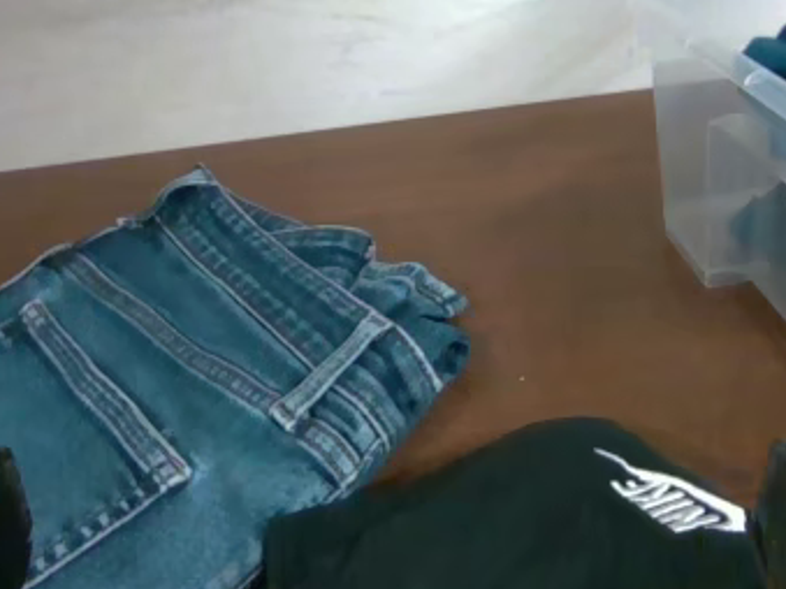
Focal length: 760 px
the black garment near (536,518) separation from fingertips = 6 in
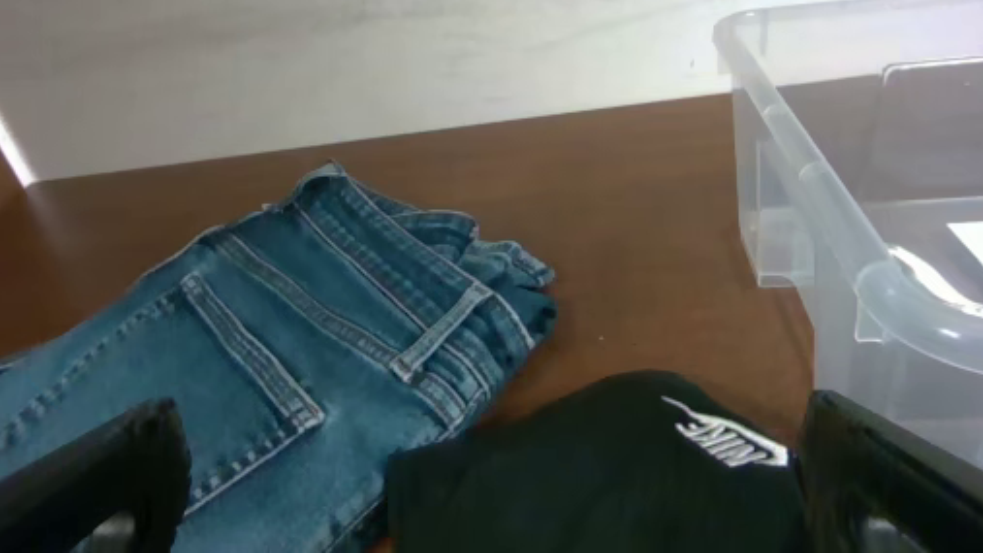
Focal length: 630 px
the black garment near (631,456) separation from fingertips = 6 in
